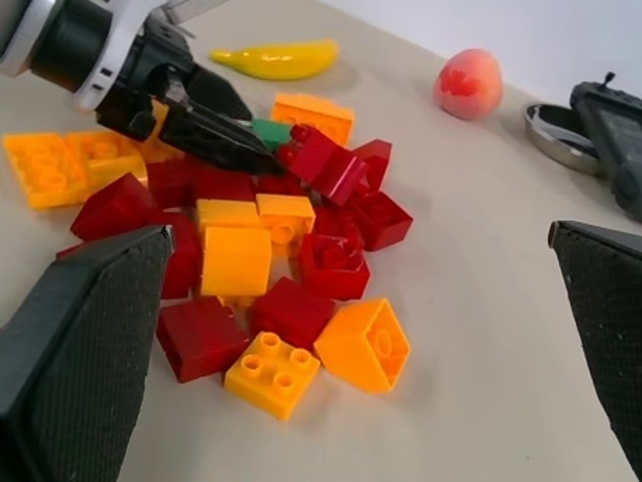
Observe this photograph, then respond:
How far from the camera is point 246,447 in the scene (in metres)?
0.23

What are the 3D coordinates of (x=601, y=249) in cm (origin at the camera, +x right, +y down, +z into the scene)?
(4.4, 0.1, 8.5)

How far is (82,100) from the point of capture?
0.928 feet

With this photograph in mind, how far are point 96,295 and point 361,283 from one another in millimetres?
230

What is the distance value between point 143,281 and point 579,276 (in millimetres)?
72

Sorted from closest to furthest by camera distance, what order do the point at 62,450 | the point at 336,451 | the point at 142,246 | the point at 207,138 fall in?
1. the point at 62,450
2. the point at 142,246
3. the point at 336,451
4. the point at 207,138

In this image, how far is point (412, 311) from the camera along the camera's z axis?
0.32 metres

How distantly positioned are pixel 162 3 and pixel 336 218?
0.15 m

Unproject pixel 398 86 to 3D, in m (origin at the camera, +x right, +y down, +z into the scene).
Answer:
(0.086, -0.172, 0.607)

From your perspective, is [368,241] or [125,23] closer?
[125,23]

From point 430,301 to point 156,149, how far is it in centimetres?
19.0

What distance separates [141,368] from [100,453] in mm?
17

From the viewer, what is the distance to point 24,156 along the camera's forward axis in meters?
0.30

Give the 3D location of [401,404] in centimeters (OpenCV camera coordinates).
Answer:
(3.8, 7.7, 26.5)

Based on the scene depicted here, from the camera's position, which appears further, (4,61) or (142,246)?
(4,61)

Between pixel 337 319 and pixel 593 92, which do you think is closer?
pixel 337 319

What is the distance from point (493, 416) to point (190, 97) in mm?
230

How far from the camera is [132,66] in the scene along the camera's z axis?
0.29 meters

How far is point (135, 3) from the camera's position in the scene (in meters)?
0.27

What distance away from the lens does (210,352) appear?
23.8cm

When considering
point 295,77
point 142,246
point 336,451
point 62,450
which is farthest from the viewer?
point 295,77

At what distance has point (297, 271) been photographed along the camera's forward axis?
308mm

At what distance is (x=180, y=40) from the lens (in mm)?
308
